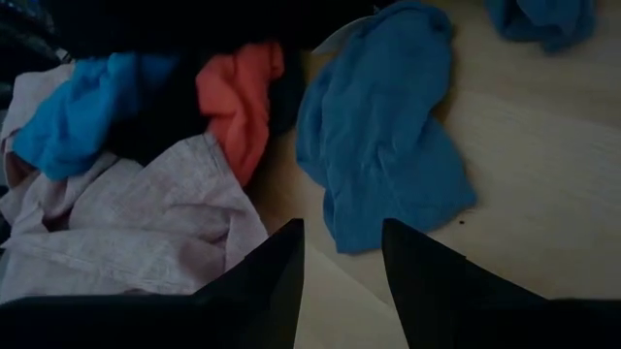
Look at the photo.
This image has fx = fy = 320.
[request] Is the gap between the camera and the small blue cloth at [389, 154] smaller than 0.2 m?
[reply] yes
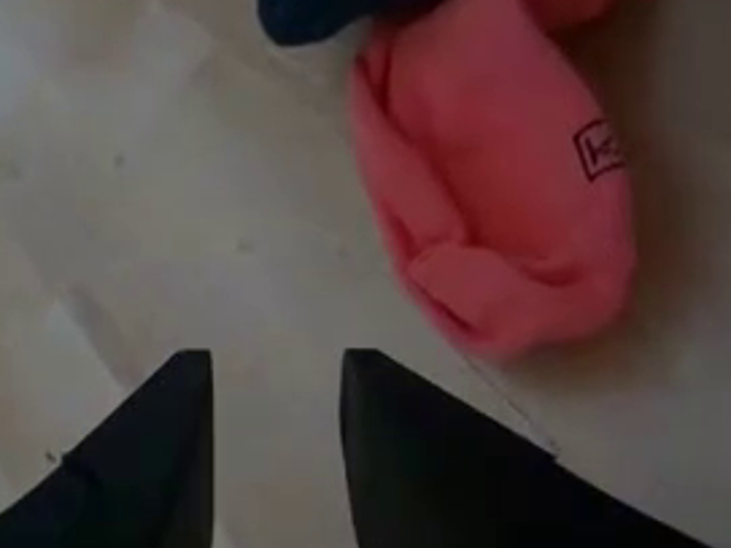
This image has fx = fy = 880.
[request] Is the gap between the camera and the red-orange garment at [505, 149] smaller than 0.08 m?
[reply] no
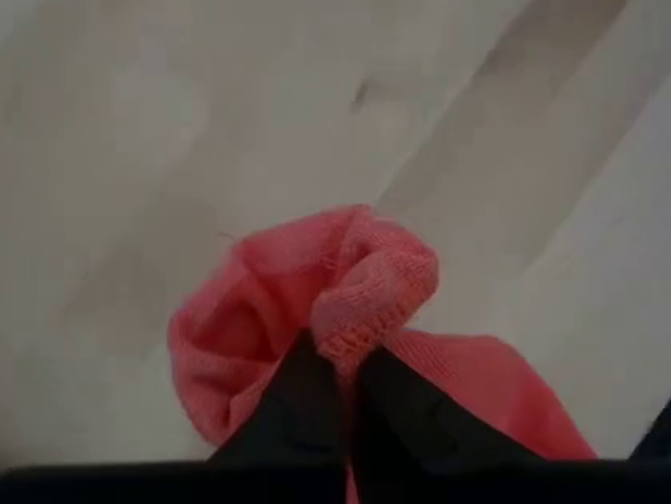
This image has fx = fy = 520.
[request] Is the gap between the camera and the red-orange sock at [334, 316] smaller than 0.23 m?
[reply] yes
